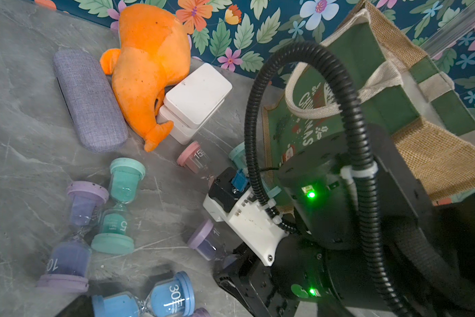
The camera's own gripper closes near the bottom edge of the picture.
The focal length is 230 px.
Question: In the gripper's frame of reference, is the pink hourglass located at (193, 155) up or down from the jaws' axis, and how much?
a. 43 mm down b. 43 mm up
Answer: a. 43 mm down

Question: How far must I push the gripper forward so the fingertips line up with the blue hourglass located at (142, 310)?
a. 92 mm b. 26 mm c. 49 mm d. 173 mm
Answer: a. 92 mm

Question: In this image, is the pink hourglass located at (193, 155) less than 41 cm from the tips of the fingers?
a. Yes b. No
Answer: a. Yes

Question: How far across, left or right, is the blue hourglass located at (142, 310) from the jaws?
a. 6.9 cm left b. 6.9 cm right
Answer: a. 6.9 cm left

